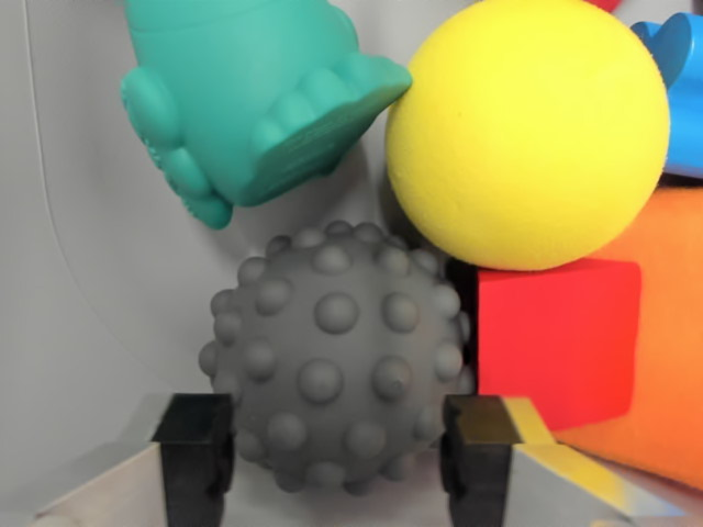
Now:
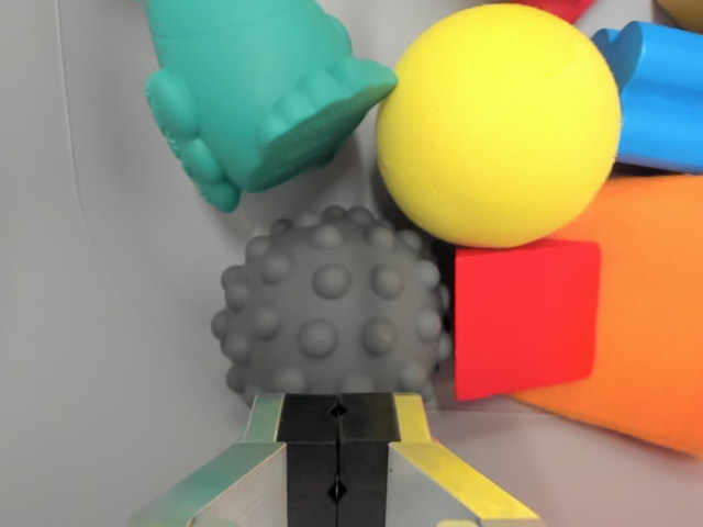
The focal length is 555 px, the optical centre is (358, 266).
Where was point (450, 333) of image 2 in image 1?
[472, 368]
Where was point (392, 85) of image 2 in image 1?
[406, 85]
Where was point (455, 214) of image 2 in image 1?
[479, 234]
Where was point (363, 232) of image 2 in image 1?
[372, 253]
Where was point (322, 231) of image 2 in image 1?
[325, 251]
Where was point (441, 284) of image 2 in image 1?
[460, 312]
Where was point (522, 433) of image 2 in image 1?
hidden
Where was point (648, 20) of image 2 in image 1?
[690, 12]
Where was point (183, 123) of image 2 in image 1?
[164, 130]
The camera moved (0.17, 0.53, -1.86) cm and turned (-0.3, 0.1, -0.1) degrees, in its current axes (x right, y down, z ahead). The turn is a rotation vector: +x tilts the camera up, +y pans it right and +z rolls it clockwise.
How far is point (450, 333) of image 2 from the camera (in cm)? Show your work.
Match in image 1: (472, 368)
Lens distortion: small
With the camera's turn undone = (472, 368) rotated by (0.3, -0.1, 0.1) degrees = (471, 365)
Disparity in y = 365 − 333 = 32 px
Pixels from centre = 365 − 266 = 99 px
Depth = (focal length × move down − pixels from centre × move ahead) / disparity = (555 × 0.53 − 99 × (-1.86)) / 32 = (294.15 − (-184.14)) / 32 = 478.29 / 32 = 14.9 cm
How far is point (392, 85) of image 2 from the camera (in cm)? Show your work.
Match in image 1: (406, 85)
Lens distortion: small
With the camera's turn undone = (406, 85) rotated by (0.3, -0.1, 0.1) degrees = (405, 82)
Disparity in x = 405 − 392 = 13 px
Pixels from centre = 405 − 358 = 47 px
Depth = (focal length × move right − pixels from centre × move ahead) / disparity = (555 × 0.17 − 47 × (-1.86)) / 13 = (94.35 − (-87.42)) / 13 = 181.77 / 13 = 14.0 cm
